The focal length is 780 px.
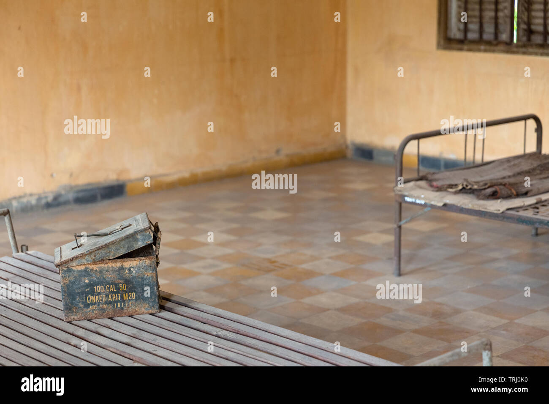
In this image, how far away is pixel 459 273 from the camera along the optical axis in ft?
19.9

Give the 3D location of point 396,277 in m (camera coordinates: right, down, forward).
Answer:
(0.94, 0.58, 5.98)

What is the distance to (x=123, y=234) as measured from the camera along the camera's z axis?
12.5 ft

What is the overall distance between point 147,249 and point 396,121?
659 centimetres

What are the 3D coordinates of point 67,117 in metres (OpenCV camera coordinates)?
(-2.14, -0.87, 8.04)

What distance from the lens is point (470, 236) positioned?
7.03 meters

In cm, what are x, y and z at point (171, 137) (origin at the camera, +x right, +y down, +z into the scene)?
(-118, -73, 885)

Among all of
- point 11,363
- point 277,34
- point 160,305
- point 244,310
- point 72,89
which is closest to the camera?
point 11,363

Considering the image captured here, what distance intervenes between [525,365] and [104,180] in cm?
528

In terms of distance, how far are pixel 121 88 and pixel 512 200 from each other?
4.54m

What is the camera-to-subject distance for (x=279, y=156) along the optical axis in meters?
9.89

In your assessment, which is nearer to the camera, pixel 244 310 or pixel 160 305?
pixel 160 305

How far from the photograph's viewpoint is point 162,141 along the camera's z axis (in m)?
8.80

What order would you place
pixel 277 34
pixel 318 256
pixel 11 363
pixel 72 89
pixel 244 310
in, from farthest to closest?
pixel 277 34 → pixel 72 89 → pixel 318 256 → pixel 244 310 → pixel 11 363

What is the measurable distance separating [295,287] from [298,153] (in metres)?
4.44

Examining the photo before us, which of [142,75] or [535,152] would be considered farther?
[142,75]

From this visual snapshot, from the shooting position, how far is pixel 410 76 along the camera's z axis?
9719 mm

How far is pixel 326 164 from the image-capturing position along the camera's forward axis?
10.2 metres

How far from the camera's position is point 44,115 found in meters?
7.88

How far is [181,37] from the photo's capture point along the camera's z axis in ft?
28.6

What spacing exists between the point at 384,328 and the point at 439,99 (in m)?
5.04

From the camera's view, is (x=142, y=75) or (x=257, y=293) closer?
(x=257, y=293)

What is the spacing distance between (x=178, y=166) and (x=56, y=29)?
2072mm
